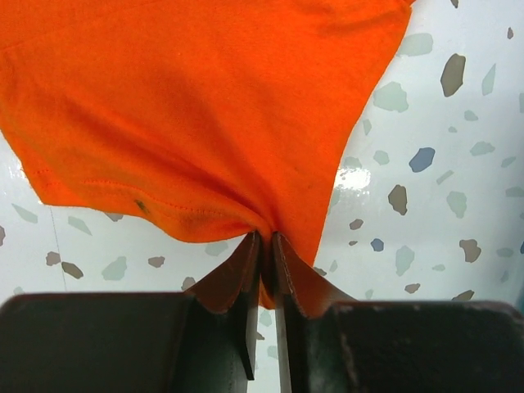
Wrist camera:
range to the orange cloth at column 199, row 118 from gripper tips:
2.7 in
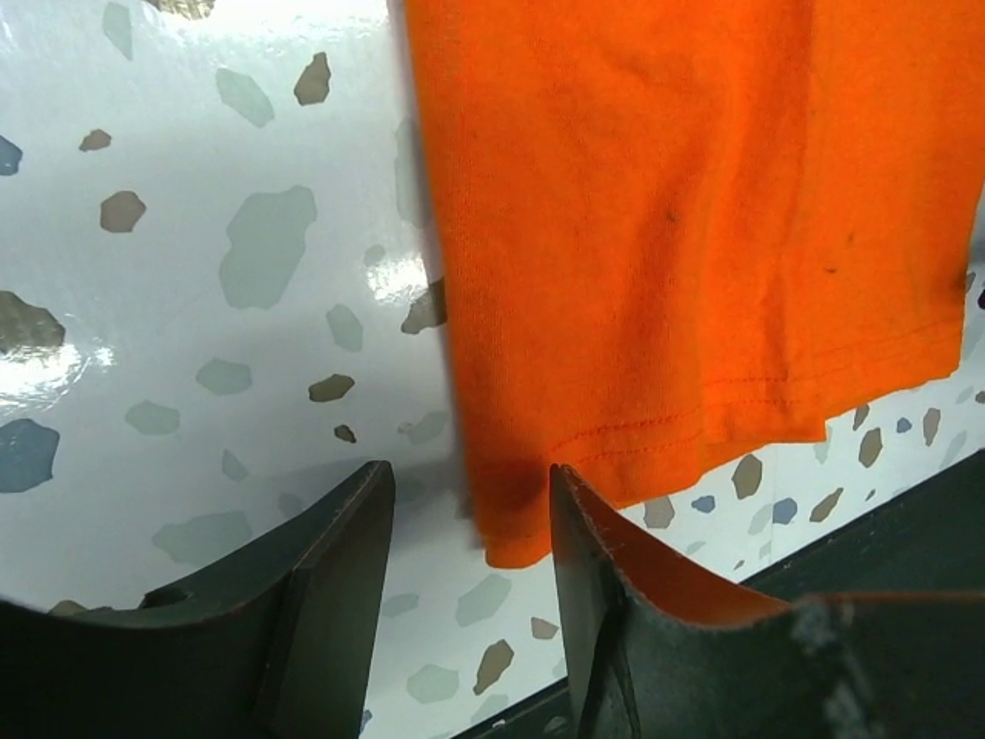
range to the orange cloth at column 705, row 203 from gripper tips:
3.7 in
